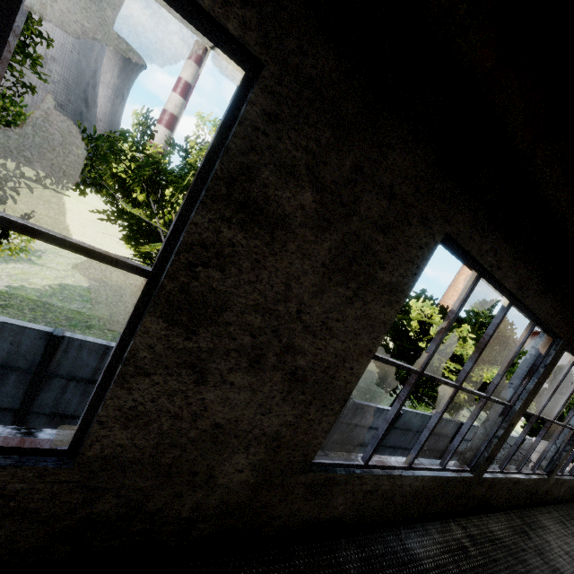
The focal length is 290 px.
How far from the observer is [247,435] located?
2340mm

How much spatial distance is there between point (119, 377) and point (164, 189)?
1108 cm

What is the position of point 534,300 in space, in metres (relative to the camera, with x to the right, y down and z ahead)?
(3.15, 0.17, 3.66)

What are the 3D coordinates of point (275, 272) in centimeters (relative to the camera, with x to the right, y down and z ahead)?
(-8, -10, 196)

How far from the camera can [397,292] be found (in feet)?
8.35

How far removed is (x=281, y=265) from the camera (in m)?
1.97

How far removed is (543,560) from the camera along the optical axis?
17.2 feet

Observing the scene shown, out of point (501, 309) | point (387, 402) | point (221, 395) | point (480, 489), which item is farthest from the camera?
point (387, 402)

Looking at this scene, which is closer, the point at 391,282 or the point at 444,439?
the point at 391,282

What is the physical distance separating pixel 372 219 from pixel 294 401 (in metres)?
1.62

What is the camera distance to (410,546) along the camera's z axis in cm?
391

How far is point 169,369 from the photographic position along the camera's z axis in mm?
1869

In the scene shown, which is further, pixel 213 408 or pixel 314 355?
pixel 314 355

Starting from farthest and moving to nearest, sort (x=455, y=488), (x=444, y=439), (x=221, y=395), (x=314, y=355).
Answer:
1. (x=444, y=439)
2. (x=455, y=488)
3. (x=314, y=355)
4. (x=221, y=395)

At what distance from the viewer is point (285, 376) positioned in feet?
7.57

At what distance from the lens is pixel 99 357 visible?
19.9 ft

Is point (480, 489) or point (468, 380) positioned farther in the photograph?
point (468, 380)

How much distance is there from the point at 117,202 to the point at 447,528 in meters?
13.6

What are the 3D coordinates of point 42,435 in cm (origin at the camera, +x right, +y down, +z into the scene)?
(-162, 98, 190)

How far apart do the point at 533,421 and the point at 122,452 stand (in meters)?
6.83

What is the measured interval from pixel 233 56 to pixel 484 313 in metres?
27.0

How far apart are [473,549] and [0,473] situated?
244 inches

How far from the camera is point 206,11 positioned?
136 cm
